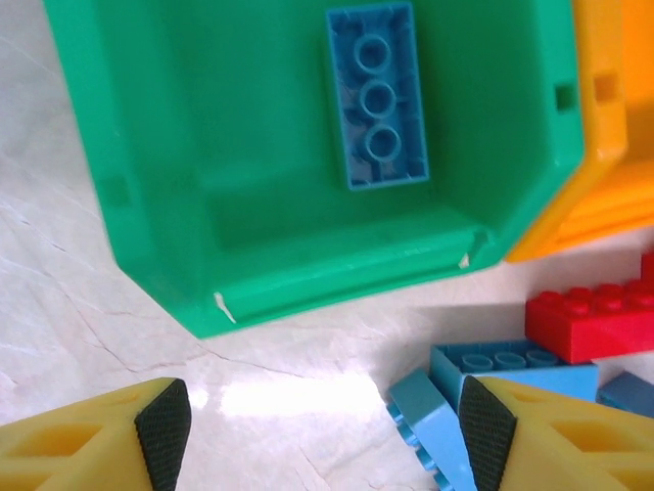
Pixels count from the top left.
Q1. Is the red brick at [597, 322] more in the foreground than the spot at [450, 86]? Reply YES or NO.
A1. NO

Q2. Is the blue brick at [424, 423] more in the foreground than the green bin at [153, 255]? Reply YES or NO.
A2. NO

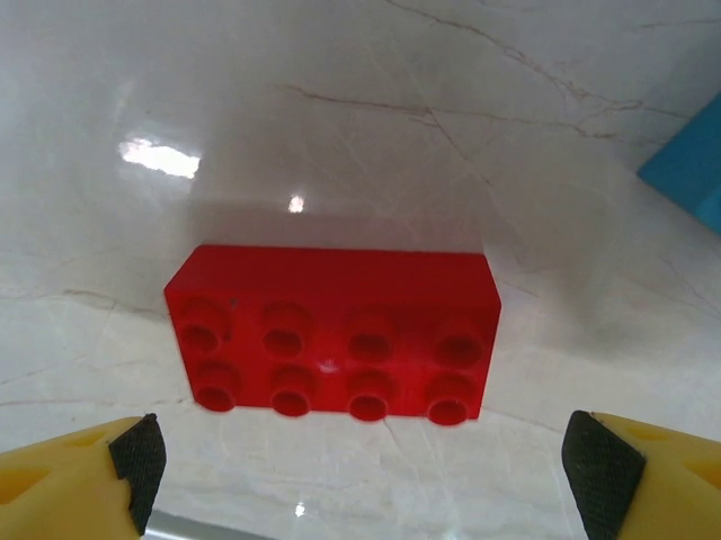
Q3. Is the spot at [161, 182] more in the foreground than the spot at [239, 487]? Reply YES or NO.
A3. YES

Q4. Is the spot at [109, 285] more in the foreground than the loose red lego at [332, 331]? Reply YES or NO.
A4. NO

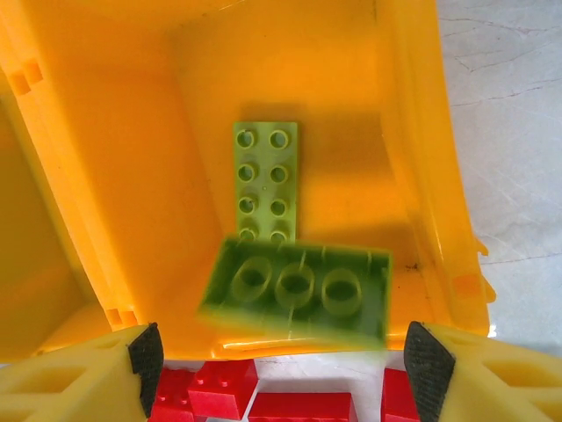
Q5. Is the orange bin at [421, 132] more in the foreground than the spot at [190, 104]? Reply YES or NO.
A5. YES

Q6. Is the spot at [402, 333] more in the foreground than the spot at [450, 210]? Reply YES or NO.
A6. NO

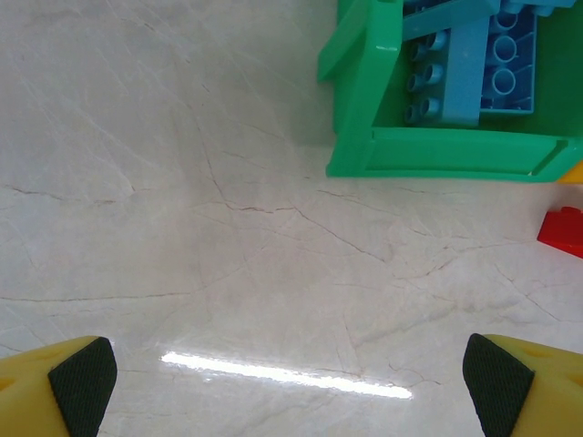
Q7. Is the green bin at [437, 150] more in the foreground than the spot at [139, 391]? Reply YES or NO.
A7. YES

